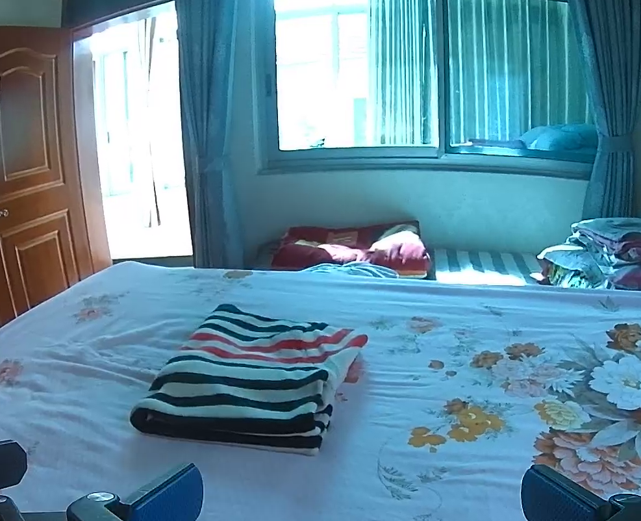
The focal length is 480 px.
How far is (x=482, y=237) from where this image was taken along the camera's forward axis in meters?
2.256

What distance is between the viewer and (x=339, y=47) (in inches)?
91.33

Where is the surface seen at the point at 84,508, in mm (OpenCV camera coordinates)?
(-47, 45, 76)

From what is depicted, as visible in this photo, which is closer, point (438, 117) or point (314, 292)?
point (314, 292)

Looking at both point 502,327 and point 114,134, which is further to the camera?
point 114,134

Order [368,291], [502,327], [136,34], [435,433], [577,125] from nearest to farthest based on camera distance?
[435,433] → [502,327] → [368,291] → [577,125] → [136,34]

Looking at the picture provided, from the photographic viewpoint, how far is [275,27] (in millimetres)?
2282

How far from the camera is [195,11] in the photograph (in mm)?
2088

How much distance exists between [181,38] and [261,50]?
407 mm

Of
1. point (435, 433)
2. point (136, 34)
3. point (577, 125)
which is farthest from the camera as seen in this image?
point (136, 34)

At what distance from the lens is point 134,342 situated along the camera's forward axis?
2.431ft

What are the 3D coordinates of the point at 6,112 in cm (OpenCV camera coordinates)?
(-162.9, -84.8, 206.4)

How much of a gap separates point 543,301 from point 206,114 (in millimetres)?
1878

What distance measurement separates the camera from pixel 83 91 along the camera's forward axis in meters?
2.622

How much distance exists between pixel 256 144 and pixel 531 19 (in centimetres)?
151.5

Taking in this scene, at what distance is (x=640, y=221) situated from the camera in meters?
1.447

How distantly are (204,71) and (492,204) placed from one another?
1513mm

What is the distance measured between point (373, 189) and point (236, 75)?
890mm

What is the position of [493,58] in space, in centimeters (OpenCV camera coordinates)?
(81.0, -103.1, 214.6)

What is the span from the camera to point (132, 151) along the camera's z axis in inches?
167.45

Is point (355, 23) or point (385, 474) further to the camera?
point (355, 23)

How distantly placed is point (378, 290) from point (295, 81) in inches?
71.29

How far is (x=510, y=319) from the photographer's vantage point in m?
0.763
